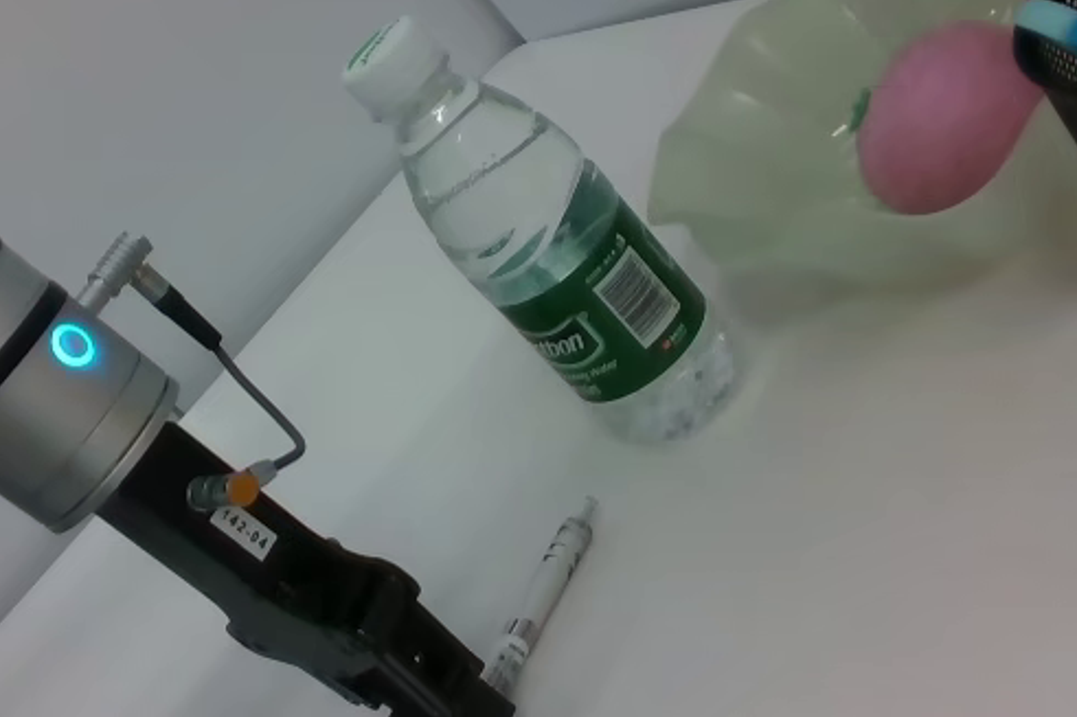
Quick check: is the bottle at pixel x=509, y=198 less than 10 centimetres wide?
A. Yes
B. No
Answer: A.
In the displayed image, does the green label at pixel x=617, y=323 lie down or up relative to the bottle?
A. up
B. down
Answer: B.
